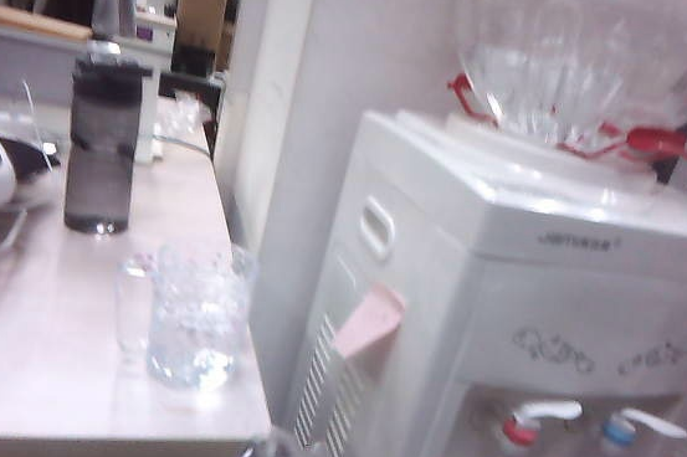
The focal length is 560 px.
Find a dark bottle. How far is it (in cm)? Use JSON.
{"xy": [108, 80], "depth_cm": 58.4}
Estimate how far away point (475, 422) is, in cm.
49.6
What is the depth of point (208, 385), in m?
0.449
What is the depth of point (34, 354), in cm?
43.6
